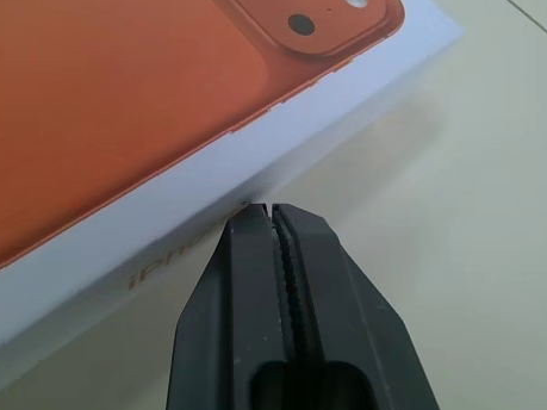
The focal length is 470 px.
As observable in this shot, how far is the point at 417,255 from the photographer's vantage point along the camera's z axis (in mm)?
141

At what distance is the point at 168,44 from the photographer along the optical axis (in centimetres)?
9.6

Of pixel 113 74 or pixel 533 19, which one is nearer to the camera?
pixel 113 74

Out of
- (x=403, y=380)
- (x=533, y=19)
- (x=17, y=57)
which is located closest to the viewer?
(x=403, y=380)

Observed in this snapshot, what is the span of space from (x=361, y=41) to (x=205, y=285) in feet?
0.236

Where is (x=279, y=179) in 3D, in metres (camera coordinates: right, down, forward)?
(0.001, -0.006, 0.102)

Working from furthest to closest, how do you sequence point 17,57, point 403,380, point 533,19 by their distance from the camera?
point 533,19 > point 17,57 > point 403,380

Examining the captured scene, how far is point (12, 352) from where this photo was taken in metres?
0.070

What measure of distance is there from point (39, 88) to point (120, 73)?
1.6 centimetres

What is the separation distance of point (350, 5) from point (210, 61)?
0.135 feet

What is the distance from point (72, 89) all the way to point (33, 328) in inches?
1.74

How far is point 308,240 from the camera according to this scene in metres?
0.078

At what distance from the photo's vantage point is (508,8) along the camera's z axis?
0.702ft

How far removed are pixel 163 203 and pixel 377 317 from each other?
39 millimetres

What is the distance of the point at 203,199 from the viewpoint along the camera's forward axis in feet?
0.274

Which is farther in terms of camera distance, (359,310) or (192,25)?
(192,25)

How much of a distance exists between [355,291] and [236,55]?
0.189 ft

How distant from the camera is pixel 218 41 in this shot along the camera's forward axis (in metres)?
0.100

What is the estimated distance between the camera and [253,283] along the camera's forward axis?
6.8cm

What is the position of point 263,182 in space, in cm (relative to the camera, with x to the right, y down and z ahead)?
(-0.2, -0.5, 9.7)

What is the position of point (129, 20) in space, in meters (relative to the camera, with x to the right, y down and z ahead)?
(-0.031, -0.039, 0.096)

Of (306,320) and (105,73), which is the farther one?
(105,73)

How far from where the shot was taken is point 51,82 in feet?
0.279
